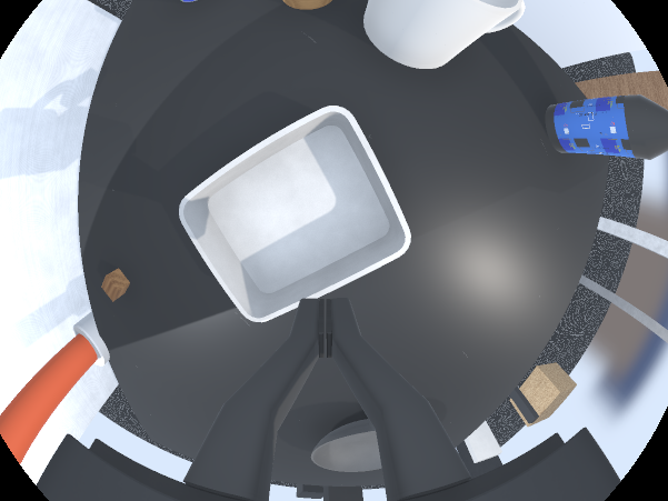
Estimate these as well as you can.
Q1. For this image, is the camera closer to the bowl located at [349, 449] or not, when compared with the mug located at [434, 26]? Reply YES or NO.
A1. NO

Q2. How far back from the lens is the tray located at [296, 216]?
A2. roughly 18.9 centimetres

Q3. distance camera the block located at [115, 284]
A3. roughly 18.1 centimetres

